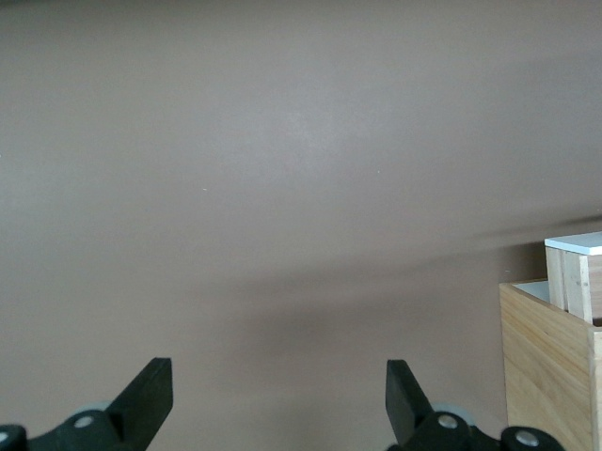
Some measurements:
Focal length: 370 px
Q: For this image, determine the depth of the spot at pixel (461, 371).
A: around 616 millimeters
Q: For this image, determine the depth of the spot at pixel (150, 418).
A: around 131 millimeters
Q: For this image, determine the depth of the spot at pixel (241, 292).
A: around 606 millimeters
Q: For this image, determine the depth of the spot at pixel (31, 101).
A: around 569 millimeters
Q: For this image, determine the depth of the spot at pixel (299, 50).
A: around 547 millimeters
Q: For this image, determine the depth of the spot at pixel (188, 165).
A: around 578 millimeters
